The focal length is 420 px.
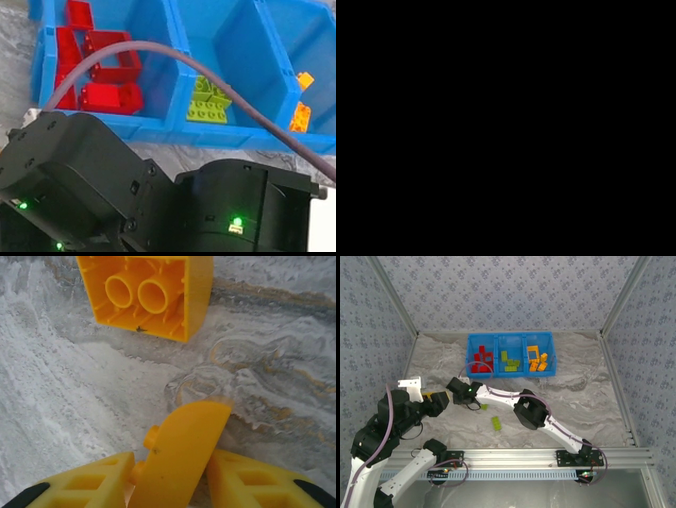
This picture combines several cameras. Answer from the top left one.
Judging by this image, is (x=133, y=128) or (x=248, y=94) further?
(x=248, y=94)

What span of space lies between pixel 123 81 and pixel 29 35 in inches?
5.35

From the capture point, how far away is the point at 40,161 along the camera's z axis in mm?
203

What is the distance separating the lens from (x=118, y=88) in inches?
20.84

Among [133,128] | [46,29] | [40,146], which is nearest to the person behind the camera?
[40,146]

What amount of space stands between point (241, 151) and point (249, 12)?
200 mm

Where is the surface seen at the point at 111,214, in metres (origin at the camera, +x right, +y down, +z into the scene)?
(-0.030, 0.046, 0.215)

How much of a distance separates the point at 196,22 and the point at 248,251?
51.0 centimetres

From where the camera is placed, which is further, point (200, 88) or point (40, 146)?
point (200, 88)

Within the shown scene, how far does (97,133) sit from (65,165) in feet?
0.090

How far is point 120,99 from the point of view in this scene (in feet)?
1.716

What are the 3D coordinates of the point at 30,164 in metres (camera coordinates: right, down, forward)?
(-0.071, 0.020, 0.213)

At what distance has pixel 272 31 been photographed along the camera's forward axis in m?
0.581

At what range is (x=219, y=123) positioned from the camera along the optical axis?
0.576 metres

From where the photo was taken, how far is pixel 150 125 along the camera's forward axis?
0.473m

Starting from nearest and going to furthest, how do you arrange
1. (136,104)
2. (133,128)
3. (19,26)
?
(133,128) → (136,104) → (19,26)

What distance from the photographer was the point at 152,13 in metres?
0.538

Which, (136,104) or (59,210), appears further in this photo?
(136,104)

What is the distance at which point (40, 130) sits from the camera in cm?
23.0

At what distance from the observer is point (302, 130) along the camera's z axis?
24.72 inches

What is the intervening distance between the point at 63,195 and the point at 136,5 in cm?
42.7

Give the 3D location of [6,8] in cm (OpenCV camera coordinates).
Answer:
(-21.3, -15.5, 56.2)

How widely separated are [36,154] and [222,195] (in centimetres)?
9.9
